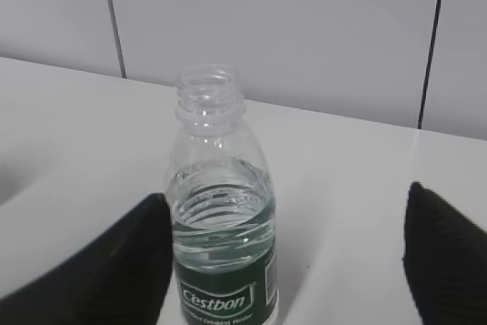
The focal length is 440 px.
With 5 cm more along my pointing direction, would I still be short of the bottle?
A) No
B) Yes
B
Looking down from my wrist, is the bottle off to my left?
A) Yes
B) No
A
